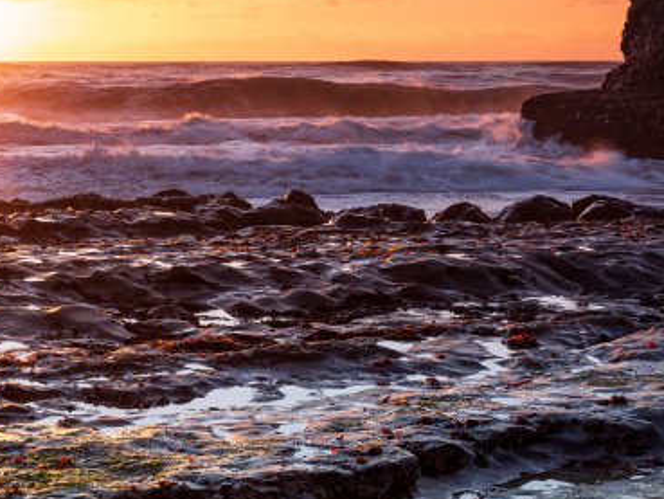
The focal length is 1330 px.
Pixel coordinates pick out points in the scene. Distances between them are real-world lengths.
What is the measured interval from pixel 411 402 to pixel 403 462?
5.26 feet

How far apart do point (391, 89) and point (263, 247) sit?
52.5 meters

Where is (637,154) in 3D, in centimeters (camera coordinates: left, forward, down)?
(-848, 4012, -274)

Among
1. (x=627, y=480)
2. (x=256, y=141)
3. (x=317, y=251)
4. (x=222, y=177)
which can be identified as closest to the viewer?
(x=627, y=480)

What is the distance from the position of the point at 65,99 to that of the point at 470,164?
28.5 metres

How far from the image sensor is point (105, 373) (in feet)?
30.6

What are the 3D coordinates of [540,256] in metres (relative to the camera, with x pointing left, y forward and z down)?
(-2.25, 15.47, 0.07)

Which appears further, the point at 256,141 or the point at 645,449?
the point at 256,141

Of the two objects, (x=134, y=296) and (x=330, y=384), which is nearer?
(x=330, y=384)

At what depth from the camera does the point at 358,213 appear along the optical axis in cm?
2173

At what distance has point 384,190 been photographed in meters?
31.9

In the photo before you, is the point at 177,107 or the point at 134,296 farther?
the point at 177,107

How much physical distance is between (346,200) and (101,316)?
17.2m

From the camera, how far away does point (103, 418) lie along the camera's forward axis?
809 cm

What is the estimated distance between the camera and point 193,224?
63.5 feet

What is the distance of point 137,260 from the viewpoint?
14479 millimetres

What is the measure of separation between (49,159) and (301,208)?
11.7 m

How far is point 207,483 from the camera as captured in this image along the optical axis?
6.48 metres

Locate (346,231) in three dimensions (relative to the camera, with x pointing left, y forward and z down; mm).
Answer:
(-163, 19056, -256)

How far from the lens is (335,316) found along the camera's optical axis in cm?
1239

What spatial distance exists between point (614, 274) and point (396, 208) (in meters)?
7.04

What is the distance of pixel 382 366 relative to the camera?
1005cm

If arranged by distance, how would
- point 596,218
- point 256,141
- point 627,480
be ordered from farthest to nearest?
point 256,141, point 596,218, point 627,480
